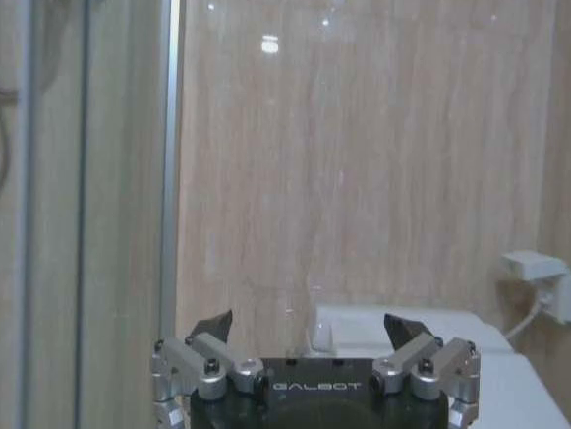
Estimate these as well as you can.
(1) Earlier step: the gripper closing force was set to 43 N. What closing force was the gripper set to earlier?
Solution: The gripper closing force was set to 43 N.
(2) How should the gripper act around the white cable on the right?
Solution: Keep the fingers clear of the cable so it doesn't get snagged or pulled.
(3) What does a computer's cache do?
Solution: It keeps recently or often used data close at hand so it can be reached faster.
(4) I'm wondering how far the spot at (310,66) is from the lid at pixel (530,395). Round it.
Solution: Estimated: 70 centimetres.
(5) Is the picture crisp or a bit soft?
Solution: A bit soft and grainy
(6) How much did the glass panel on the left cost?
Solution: Can't tell from the photo
